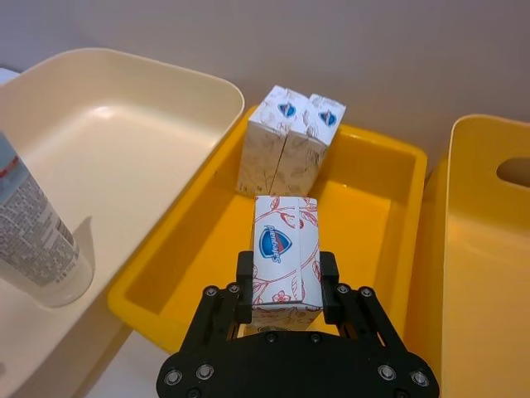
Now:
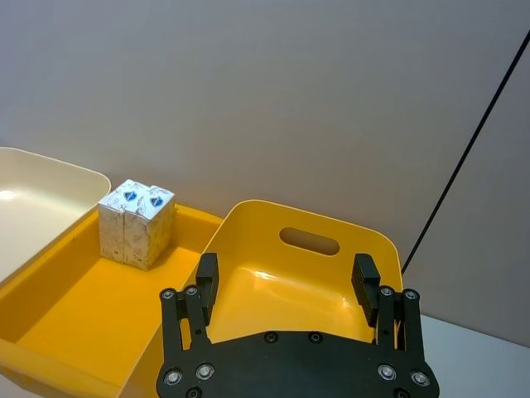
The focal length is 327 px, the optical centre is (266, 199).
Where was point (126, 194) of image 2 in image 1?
[281, 107]
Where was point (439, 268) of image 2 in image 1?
out of view
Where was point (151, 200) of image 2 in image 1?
[321, 116]
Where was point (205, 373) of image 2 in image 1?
on the gripper
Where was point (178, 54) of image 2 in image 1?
out of view
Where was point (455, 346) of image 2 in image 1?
out of view
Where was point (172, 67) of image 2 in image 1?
out of view
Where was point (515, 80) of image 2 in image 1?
out of view
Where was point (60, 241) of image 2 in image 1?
[201, 176]
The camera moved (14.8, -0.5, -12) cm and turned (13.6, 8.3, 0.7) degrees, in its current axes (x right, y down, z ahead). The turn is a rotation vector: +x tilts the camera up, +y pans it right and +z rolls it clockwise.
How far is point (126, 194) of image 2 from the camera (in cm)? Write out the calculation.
Match in image 1: (281, 107)
Lens distortion: small
With the camera's turn undone = (281, 107) rotated by (-13.6, -8.3, -0.7) degrees = (233, 187)
Disparity in x = 233 - 126 = 107 px
Pixels from centre = 233 - 266 = -33 px
Depth = (focal length * move right - pixels from centre * move ahead) / disparity = (327 * 14.8 - (-33) * (-12)) / 107 = (4839.6 - 396) / 107 = 4443.6 / 107 = 41.5 cm
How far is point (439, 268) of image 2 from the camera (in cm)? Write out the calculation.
Match in image 1: out of view, so can't triangulate
Depth ≈ 40.4 cm
